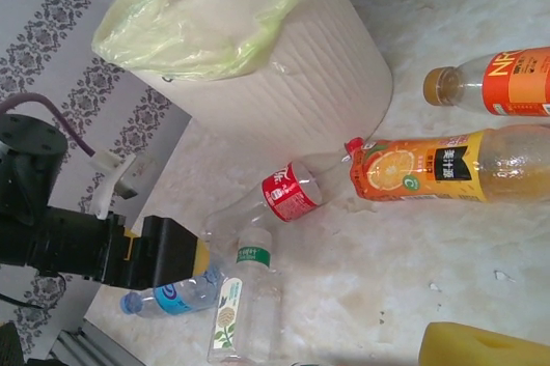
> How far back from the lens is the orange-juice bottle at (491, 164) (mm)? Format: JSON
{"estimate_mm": 319}
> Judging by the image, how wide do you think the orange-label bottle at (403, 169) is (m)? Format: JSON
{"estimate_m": 0.054}
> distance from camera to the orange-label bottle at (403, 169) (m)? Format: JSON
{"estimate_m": 0.375}
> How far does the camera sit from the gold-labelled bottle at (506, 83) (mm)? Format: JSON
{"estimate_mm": 347}
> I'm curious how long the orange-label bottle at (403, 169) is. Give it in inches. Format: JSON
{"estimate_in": 4.5}
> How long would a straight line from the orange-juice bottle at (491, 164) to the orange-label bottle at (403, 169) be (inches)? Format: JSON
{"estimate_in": 2.8}
